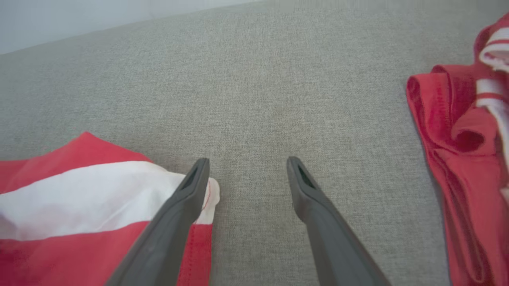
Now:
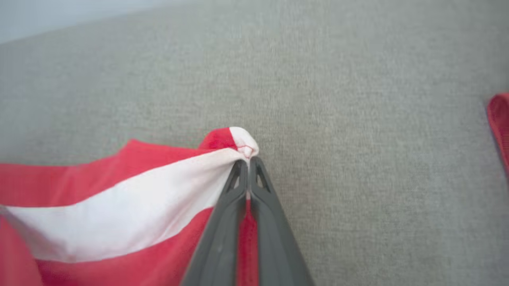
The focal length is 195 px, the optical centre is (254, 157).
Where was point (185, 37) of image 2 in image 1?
[154, 45]
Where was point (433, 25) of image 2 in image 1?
[365, 26]
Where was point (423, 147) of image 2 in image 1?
[347, 124]
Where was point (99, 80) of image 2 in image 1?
[75, 83]
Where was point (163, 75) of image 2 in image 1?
[131, 76]
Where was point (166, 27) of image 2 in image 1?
[139, 37]
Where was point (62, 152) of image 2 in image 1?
[36, 146]
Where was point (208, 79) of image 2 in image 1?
[170, 77]
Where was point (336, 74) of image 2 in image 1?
[278, 69]
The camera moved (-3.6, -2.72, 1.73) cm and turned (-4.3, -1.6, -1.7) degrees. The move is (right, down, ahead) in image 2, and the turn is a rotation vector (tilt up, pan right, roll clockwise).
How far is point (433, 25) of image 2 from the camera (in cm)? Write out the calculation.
In image 1: (365, 26)
Lens distortion: too large to triangulate
Depth ~ 16.2 cm
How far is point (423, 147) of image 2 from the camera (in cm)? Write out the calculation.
In image 1: (347, 124)
Lens distortion: too large to triangulate
Depth ~ 12.4 cm
